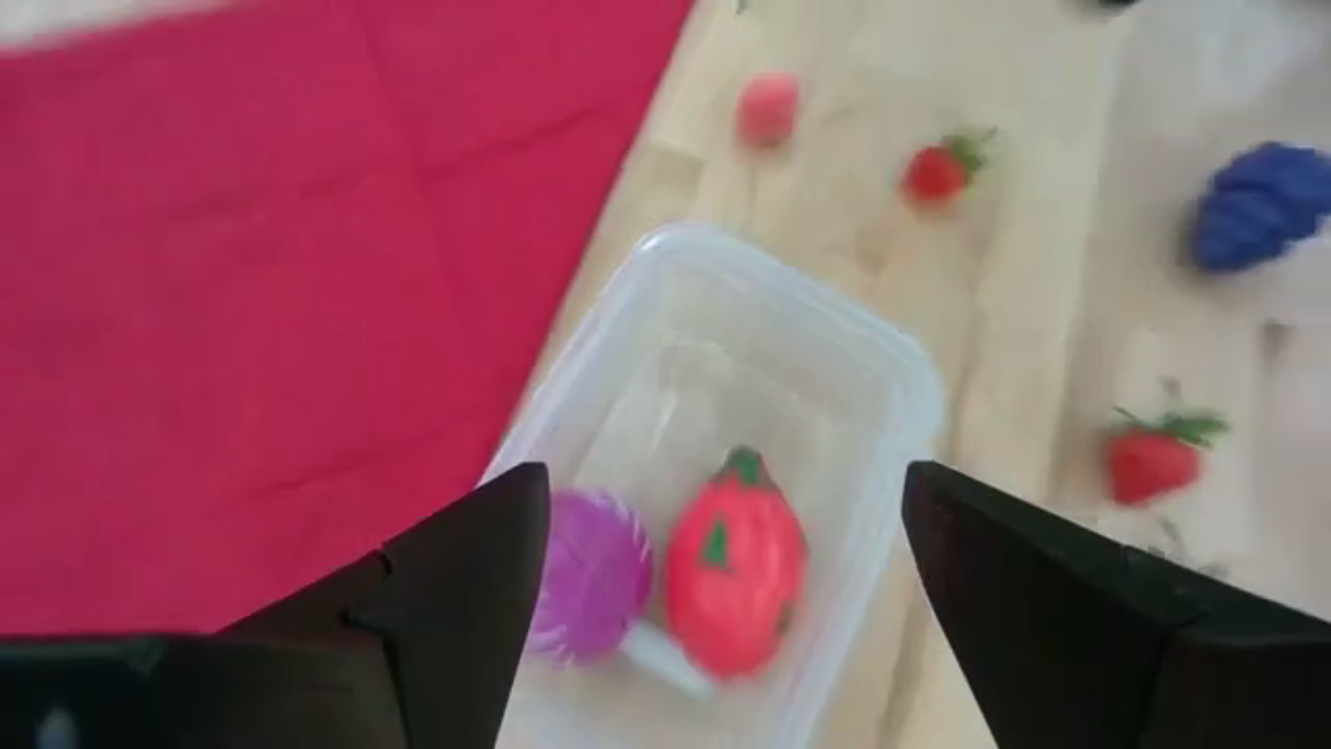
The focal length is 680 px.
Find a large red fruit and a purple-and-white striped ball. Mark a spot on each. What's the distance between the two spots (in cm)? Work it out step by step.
Large red fruit: pixel (737, 554), depth ≈ 21.4 cm
Purple-and-white striped ball: pixel (597, 550), depth ≈ 21.0 cm
Offset in the image plane ≈ 4.4 cm
Depth offset = 21.4 - 21.0 = 0.4 cm
Straight-line distance = √(offset in the image plane² + depth offset²) = √(4.4² + 0.4²) = 4.4 cm
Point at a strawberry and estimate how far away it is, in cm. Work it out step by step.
Location: (1153, 456)
Edge pixels: (1165, 493), (1167, 416)
Size in the image = √((1167 - 1165)² + (493 - 416)²) = 77 px
Physical size ≈ 3.1 cm
Depth = focal length × physical size / size in the image = 680 × 3.1 / 77 = 27.4 cm
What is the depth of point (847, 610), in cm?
25.9
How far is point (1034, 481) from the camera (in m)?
0.286
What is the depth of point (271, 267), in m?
0.266
